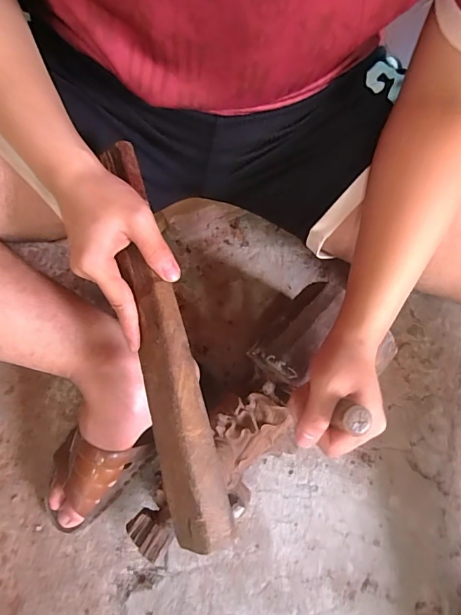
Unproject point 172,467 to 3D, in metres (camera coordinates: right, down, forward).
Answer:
(-0.048, 0.132, 0.324)

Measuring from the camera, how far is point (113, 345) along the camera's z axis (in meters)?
0.417

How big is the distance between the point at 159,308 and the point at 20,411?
289 mm

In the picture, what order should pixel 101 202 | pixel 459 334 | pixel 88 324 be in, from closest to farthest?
pixel 101 202
pixel 88 324
pixel 459 334

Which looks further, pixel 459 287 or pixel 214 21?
pixel 459 287

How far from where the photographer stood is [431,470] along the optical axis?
0.509m

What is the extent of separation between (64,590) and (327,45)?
1.890 ft

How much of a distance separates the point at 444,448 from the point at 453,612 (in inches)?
7.14

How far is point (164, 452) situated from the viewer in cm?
33.0

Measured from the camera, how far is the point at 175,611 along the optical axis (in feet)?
1.413

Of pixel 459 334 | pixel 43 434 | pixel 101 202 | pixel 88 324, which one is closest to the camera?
pixel 101 202

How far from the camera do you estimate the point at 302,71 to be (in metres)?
0.312

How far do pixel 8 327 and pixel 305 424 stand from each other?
0.289 meters

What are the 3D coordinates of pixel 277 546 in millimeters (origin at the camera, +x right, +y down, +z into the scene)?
(54, 281, 460)

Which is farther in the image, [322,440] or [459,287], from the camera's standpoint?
[459,287]

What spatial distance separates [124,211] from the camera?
321mm

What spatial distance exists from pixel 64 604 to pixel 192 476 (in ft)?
0.920

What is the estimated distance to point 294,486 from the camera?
484 mm

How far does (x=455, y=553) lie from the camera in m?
0.473

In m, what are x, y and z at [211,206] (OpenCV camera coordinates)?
(-0.027, -0.136, 0.568)

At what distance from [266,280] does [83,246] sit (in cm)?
31.1

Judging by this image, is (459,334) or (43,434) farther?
(459,334)

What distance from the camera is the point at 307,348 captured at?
42.9 centimetres
